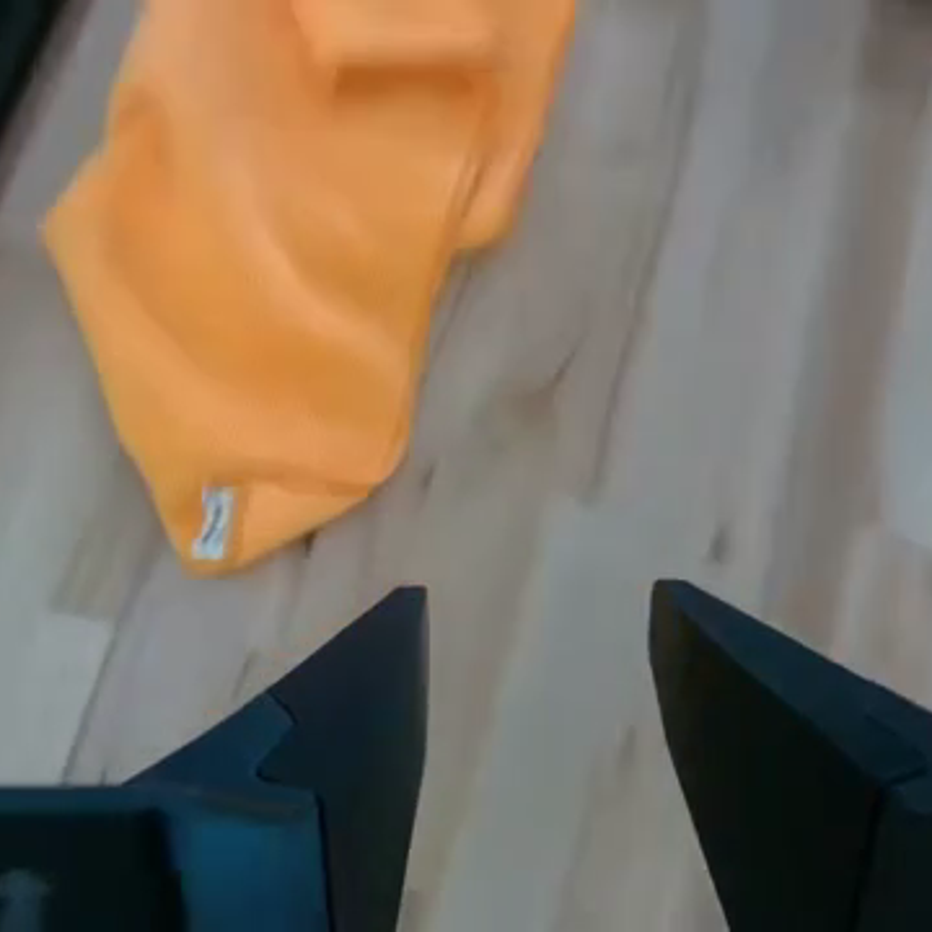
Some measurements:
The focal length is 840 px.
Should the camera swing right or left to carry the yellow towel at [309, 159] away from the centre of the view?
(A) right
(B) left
A
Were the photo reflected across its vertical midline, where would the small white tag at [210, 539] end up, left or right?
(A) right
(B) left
A
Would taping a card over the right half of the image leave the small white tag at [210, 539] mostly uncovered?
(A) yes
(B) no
A
